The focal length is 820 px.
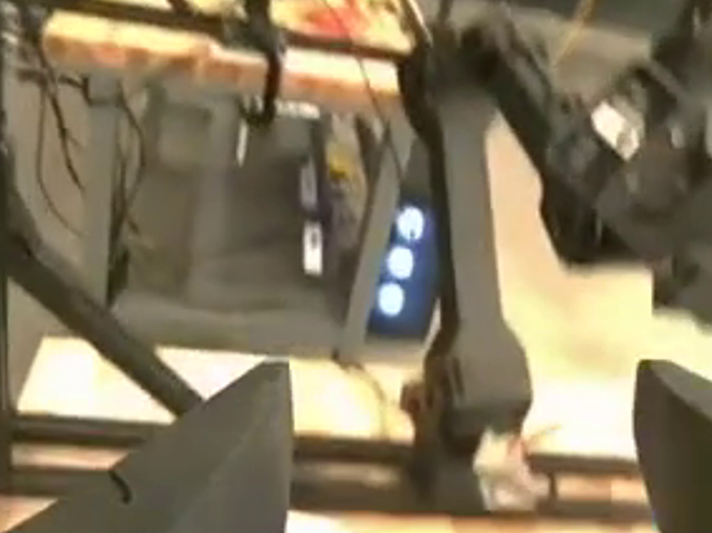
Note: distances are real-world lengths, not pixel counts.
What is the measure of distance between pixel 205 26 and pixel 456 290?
3.837 feet

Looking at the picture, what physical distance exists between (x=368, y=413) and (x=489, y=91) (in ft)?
1.038

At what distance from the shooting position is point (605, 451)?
2.496 ft

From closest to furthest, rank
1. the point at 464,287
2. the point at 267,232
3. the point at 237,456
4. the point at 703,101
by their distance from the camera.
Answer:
the point at 237,456 → the point at 703,101 → the point at 464,287 → the point at 267,232

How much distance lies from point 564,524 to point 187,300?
147.5 centimetres

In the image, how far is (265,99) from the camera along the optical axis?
1581mm

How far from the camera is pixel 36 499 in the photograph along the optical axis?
2.084ft

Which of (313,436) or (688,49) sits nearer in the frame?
(688,49)

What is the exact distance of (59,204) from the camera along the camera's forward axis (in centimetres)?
180.2

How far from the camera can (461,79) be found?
2.082 ft

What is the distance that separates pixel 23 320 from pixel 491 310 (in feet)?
1.119

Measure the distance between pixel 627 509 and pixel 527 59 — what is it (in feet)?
1.362

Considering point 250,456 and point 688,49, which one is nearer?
point 250,456

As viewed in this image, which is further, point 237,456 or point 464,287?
point 464,287

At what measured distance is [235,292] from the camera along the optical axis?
2114 millimetres

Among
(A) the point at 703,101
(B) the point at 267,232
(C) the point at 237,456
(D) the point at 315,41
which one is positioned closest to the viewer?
(C) the point at 237,456

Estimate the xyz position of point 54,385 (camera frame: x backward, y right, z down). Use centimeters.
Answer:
(-73.3, -26.1, 10.4)

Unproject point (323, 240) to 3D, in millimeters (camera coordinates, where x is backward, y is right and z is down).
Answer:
(-2275, -85, -74)

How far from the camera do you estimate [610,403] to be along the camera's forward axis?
815mm

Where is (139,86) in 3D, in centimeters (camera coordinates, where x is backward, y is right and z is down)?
(-156.9, -40.4, -33.9)

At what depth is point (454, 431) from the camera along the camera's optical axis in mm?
653

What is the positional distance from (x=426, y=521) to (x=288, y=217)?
5.991ft

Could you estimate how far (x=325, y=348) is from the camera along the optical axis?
1998 mm
